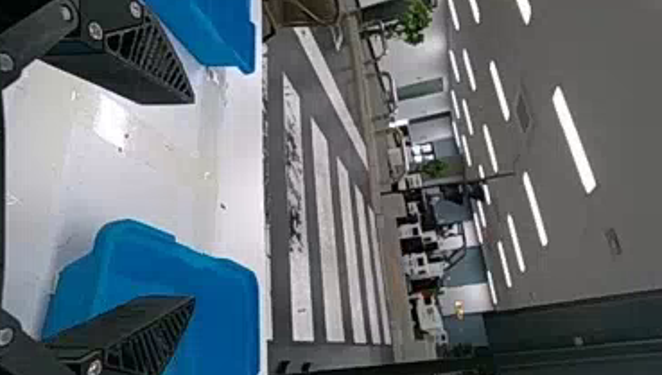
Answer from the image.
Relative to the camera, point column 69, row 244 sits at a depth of 33 cm.
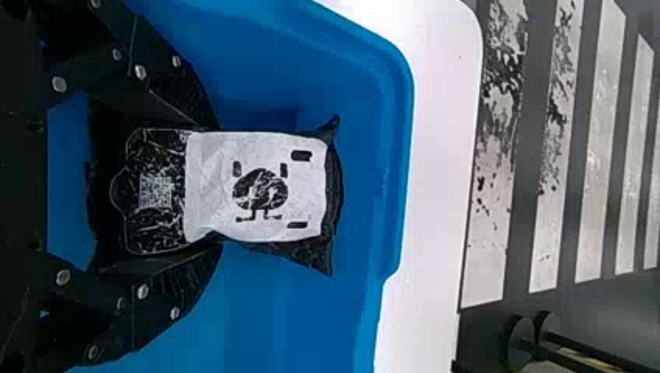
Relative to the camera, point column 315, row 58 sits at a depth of 17 cm.
